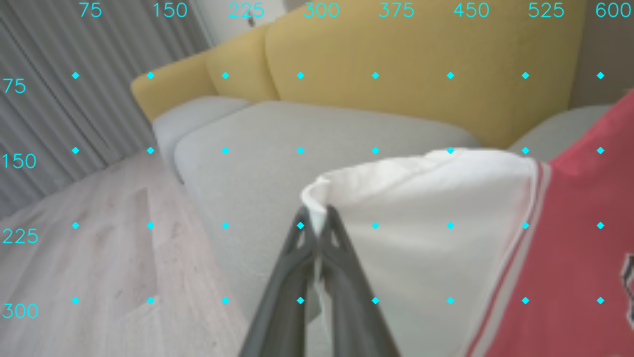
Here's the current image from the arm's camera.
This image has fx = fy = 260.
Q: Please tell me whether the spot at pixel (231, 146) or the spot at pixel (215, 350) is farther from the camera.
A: the spot at pixel (231, 146)
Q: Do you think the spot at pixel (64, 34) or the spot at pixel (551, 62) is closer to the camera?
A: the spot at pixel (551, 62)
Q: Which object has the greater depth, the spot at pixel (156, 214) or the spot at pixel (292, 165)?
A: the spot at pixel (156, 214)
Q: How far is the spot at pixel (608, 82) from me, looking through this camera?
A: 23.5 inches
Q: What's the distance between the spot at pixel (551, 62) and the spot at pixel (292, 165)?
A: 22.2 inches
